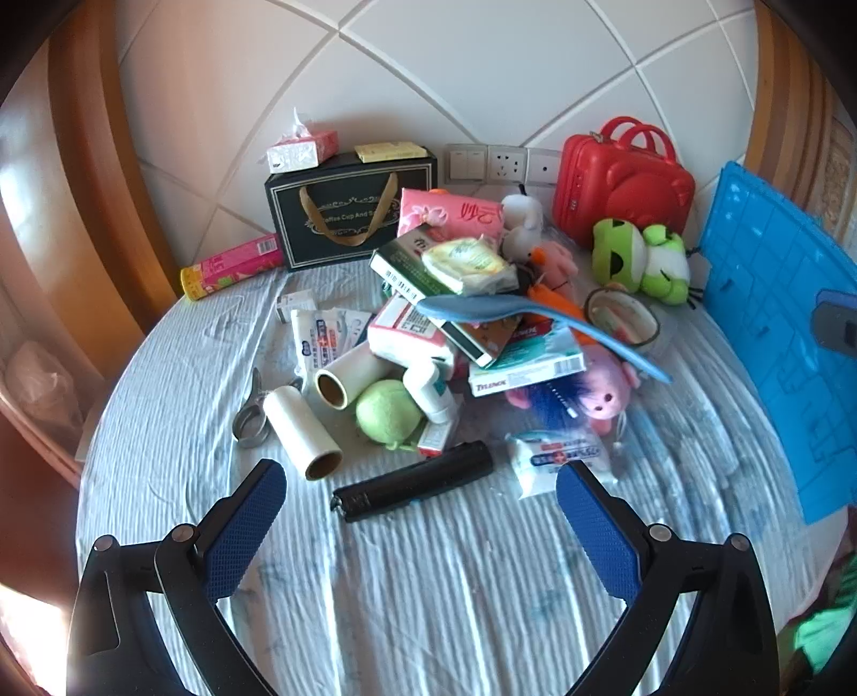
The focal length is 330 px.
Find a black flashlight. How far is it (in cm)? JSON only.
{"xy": [413, 481], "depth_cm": 28.7}
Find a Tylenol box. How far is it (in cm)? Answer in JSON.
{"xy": [528, 372], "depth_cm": 28.5}
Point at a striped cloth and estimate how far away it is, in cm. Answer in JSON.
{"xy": [429, 579], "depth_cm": 25.0}
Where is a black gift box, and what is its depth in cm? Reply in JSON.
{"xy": [348, 209], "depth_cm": 49.2}
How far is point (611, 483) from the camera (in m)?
0.297
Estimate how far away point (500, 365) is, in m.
0.297
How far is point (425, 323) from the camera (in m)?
0.309
